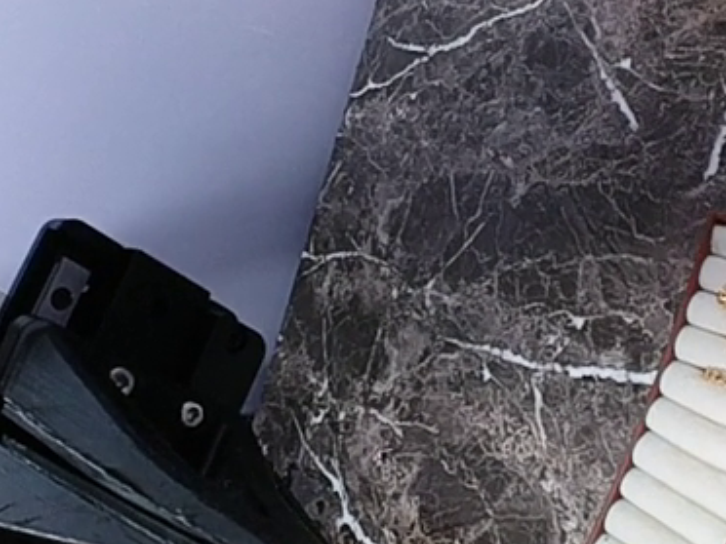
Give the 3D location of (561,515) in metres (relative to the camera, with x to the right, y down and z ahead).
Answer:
(0.097, 0.117, 0.300)

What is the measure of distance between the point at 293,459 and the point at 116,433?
461 mm

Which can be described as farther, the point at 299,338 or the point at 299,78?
the point at 299,78

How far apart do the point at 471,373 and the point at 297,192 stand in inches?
13.96

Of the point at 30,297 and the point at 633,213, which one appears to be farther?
the point at 633,213

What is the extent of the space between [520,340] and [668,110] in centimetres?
14.4

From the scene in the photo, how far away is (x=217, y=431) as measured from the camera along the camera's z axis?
158 millimetres

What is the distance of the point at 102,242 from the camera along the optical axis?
0.163m

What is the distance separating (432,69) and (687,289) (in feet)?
1.040

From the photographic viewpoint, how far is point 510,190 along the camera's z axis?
395 mm

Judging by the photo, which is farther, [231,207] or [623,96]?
[231,207]

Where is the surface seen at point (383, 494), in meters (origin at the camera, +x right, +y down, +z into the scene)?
(0.015, 0.148, 0.431)

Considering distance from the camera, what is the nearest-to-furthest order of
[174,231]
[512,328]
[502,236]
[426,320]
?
[512,328]
[502,236]
[426,320]
[174,231]

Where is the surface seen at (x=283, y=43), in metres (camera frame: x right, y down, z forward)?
(-0.078, -0.232, 0.651)

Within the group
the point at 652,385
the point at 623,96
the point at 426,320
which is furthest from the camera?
the point at 426,320

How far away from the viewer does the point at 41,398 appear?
4.90 inches

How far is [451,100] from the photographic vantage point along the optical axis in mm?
472

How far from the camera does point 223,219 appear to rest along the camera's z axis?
0.656m

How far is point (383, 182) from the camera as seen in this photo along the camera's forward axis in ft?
1.758

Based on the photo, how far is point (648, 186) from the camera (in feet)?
0.992

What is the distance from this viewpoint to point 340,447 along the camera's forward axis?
0.495 meters

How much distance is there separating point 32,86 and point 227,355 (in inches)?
19.80

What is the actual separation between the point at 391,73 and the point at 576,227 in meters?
0.284
